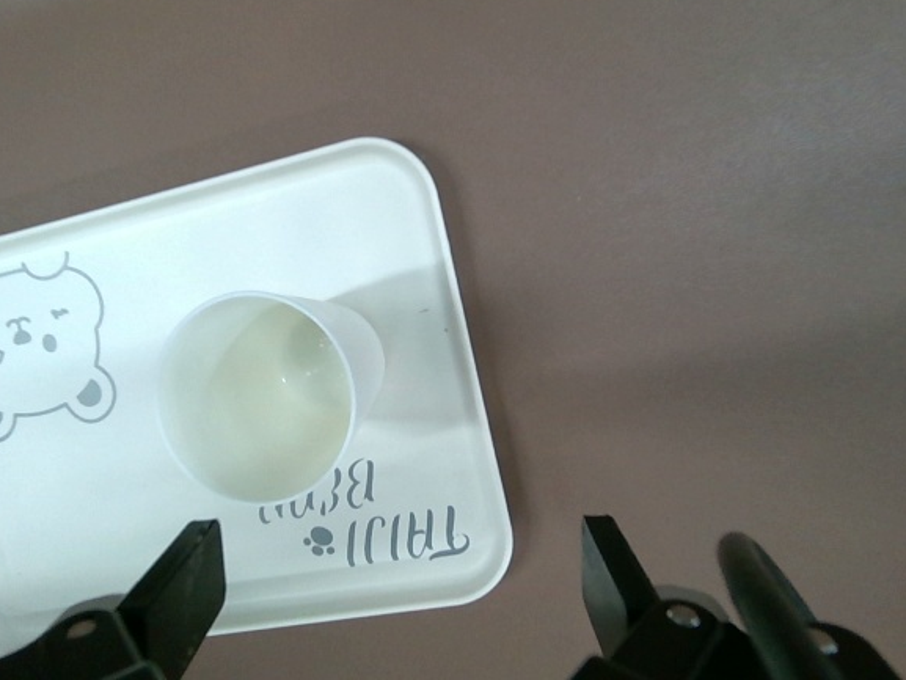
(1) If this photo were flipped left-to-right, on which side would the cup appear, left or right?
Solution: right
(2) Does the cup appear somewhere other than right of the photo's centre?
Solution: yes
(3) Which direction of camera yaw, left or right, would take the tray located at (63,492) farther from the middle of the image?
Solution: right
